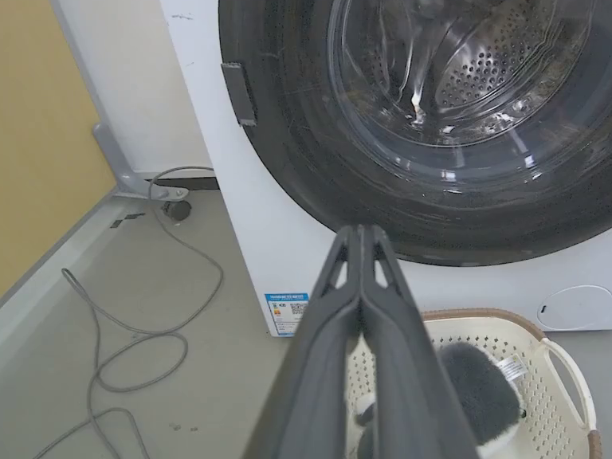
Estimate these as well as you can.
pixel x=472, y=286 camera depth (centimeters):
55.7
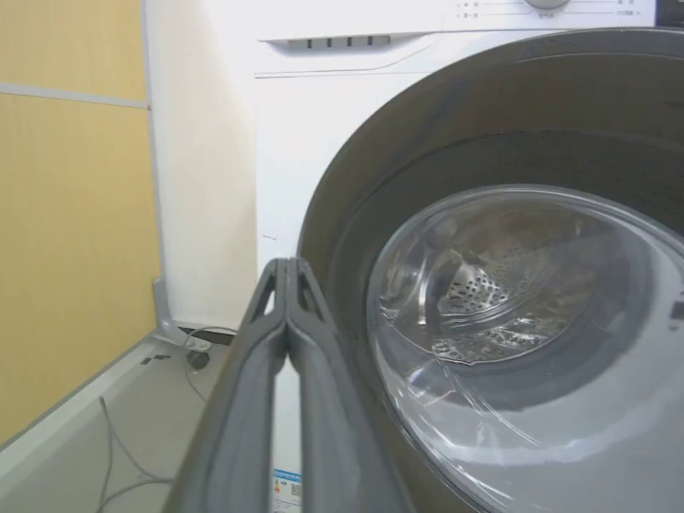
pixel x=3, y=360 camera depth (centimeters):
60.9
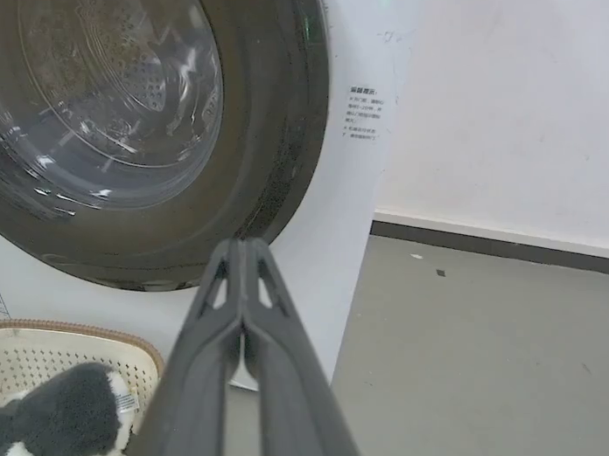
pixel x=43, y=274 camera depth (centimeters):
57.2
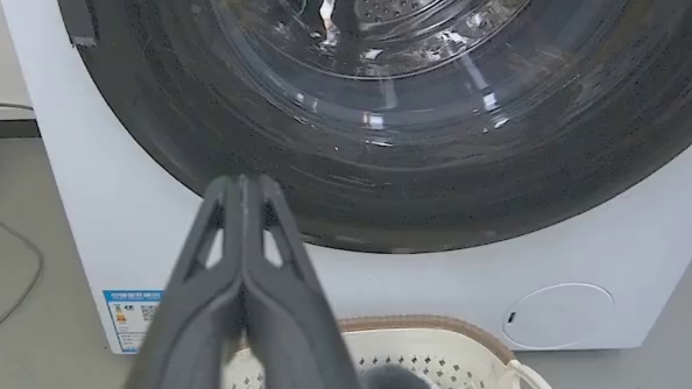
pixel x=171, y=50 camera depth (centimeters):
40.0
